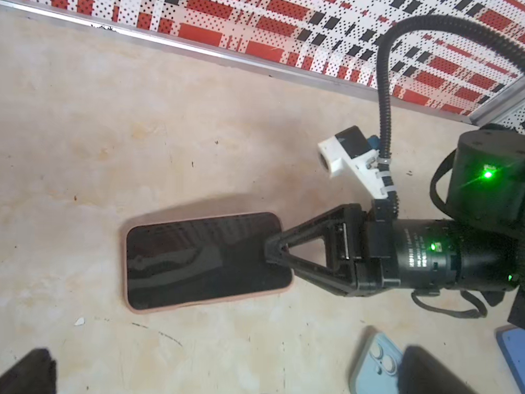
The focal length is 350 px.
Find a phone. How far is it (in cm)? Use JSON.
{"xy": [193, 262], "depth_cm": 33.5}
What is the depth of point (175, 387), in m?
0.285
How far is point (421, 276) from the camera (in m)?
0.281
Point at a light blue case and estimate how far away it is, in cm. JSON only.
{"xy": [373, 375], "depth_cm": 36.3}
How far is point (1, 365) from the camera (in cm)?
24.9
